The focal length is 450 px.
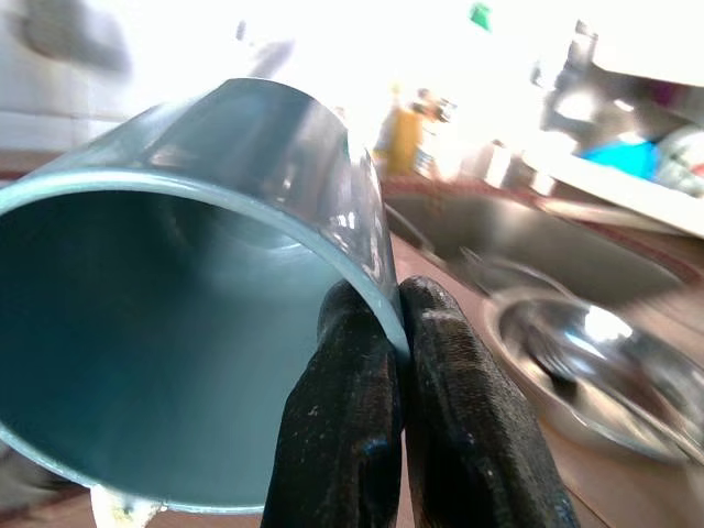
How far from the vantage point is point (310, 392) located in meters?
0.062

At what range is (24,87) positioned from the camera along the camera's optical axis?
40.8 cm

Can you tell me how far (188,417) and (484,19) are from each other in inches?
26.97

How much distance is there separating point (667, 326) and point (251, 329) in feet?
1.291

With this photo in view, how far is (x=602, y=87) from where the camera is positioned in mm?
803

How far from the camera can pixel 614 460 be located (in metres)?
0.220

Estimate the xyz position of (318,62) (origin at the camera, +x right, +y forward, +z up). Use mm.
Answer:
(-50, 560, 254)

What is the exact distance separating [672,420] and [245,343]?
0.261 metres

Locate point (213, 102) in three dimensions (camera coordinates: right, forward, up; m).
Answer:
(-0.033, 0.101, 0.037)

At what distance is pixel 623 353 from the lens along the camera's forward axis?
306 millimetres

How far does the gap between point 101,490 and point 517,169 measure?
2.627ft

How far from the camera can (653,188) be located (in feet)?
2.141

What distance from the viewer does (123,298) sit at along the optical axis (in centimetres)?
12.5

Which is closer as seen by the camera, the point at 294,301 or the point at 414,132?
the point at 294,301

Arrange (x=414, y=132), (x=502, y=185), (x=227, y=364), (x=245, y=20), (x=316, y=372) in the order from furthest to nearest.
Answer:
(x=502, y=185) > (x=414, y=132) > (x=245, y=20) > (x=227, y=364) > (x=316, y=372)

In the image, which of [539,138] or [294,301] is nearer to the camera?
[294,301]

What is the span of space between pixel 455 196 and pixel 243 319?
604 mm

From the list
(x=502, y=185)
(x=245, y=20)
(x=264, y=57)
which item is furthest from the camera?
(x=502, y=185)

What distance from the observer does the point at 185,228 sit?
0.155 metres

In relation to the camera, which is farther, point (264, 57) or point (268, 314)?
point (264, 57)

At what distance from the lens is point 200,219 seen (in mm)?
158

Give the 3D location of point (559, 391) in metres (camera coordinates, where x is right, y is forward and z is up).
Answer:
(0.116, 0.255, -0.074)

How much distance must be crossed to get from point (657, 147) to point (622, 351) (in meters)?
0.590
